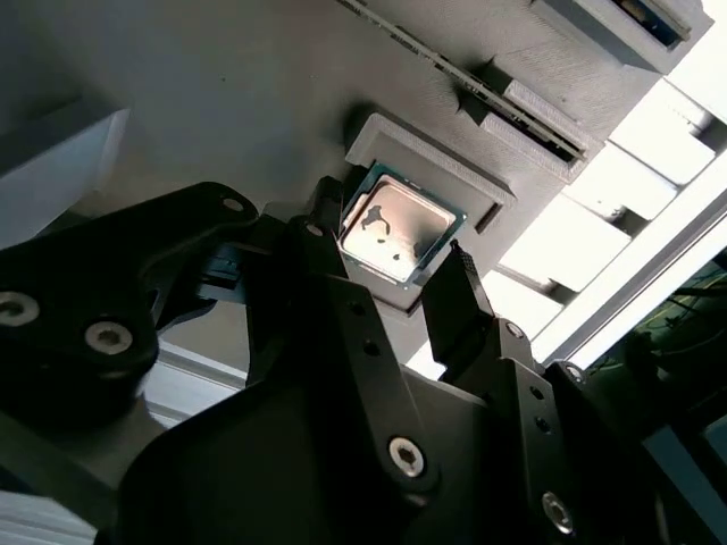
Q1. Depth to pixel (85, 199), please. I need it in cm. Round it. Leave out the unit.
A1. 16

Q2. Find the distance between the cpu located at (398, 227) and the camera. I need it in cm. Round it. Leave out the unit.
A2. 15

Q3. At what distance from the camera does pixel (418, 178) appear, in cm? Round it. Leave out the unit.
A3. 15

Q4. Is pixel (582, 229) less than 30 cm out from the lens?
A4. yes

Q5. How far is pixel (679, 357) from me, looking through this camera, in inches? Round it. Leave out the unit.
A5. 54

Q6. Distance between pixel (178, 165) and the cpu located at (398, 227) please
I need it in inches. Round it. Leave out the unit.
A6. 3

